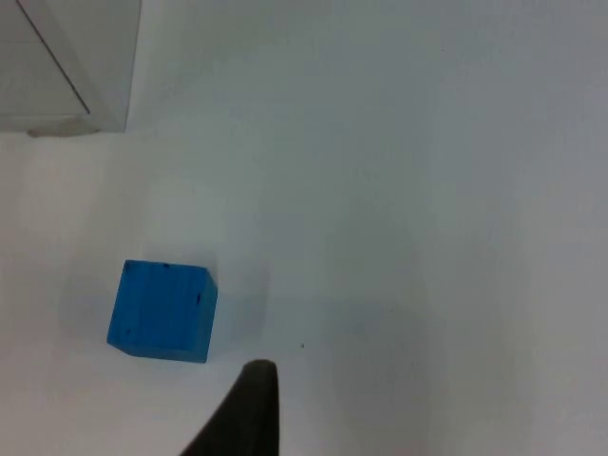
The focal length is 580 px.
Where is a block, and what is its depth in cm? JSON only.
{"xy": [162, 310], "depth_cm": 33.6}
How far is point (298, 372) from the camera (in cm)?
37.2
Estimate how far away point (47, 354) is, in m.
0.381
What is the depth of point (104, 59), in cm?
40.4
